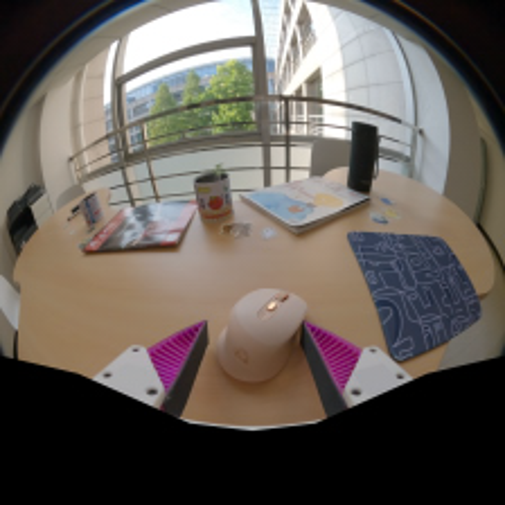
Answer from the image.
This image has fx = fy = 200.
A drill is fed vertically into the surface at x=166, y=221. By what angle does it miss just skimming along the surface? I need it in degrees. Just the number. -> 89
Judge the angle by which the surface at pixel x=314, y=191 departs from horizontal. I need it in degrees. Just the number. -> 1
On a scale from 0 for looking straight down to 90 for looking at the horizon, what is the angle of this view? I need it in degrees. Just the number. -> 51
